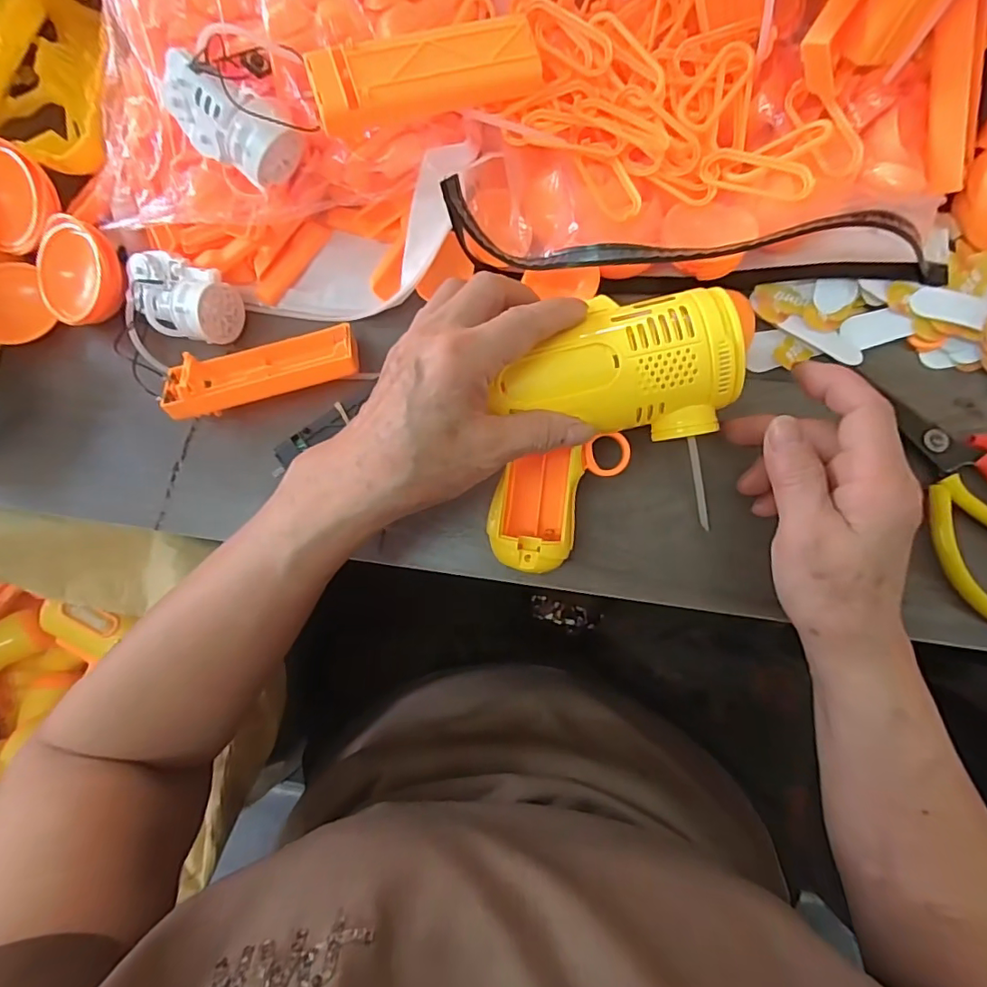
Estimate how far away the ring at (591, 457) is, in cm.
27.5
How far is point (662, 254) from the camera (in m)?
0.247
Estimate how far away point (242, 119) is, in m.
0.256
